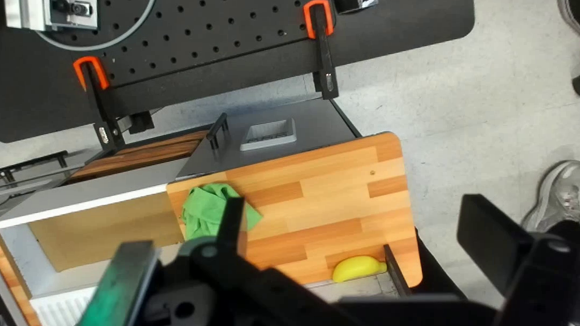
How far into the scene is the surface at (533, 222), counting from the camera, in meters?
roughly 1.288 meters
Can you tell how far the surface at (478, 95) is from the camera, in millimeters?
roughly 1175 millimeters
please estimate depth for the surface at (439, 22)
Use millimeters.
roughly 466 millimeters
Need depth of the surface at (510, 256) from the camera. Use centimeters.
roughly 12.0 centimeters
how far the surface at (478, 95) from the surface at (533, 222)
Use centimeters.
roughly 47.5 centimeters
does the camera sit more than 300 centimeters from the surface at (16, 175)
no
